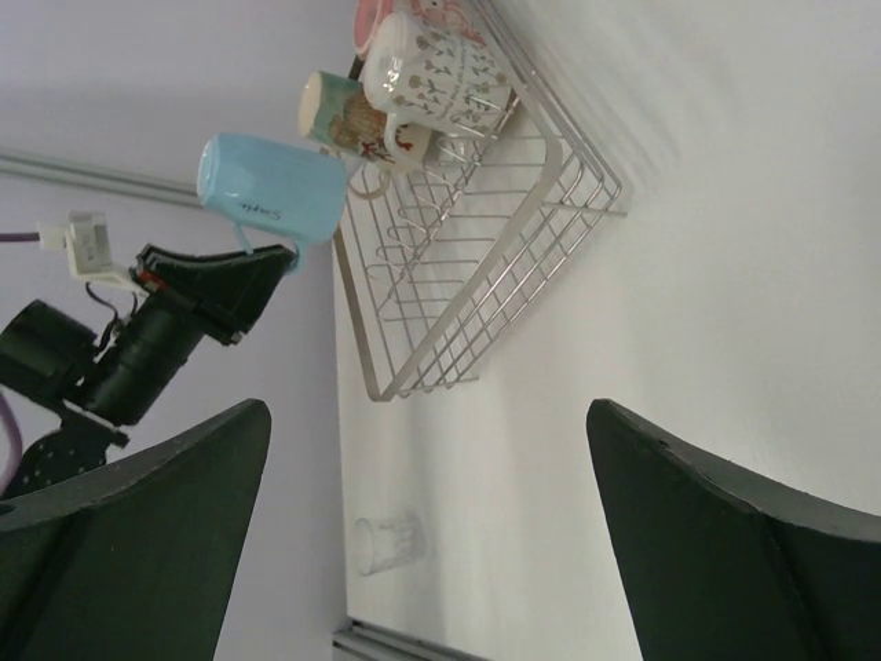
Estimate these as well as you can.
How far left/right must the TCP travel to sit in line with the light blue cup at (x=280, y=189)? Left by 0.129 meters.
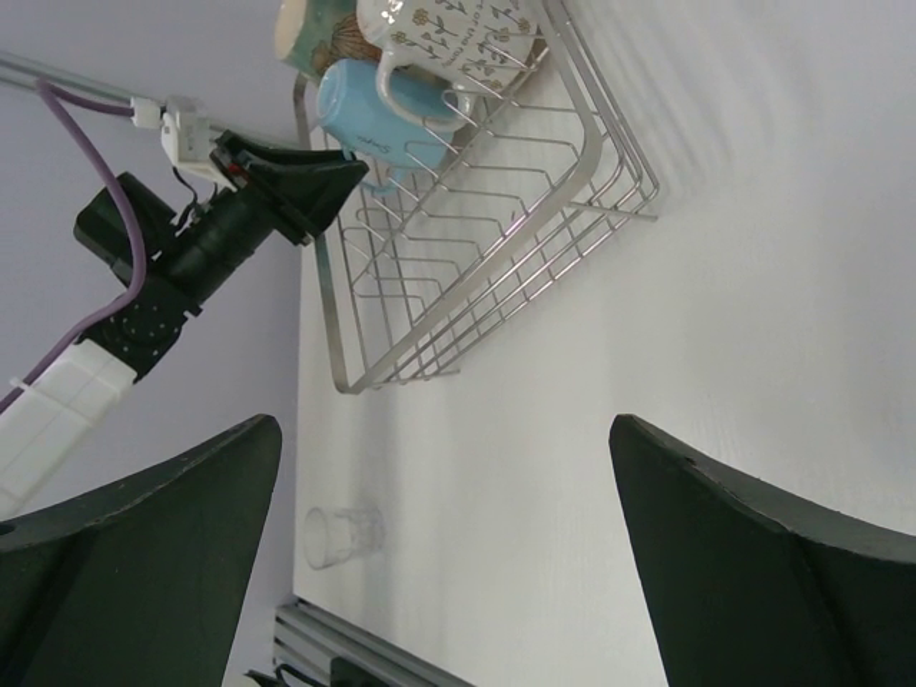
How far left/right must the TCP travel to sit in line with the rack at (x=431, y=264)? Left by 0.023 meters.
